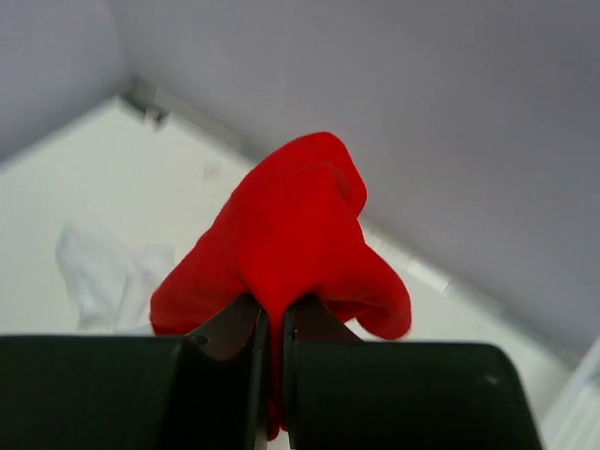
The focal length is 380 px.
What's the depth to the spot at pixel (10, 120)?

The camera is 644 mm from the spot at pixel (10, 120).

For this image, determine the depth of the spot at pixel (30, 36).

That's 604 mm.

Would the spot at pixel (174, 68) be more than 400 mm from the camera in this shot?

Yes

What's the depth to the spot at pixel (336, 106)?

Roughly 535 mm from the viewpoint.

Under 200 mm from the camera, the spot at pixel (511, 8)?

No

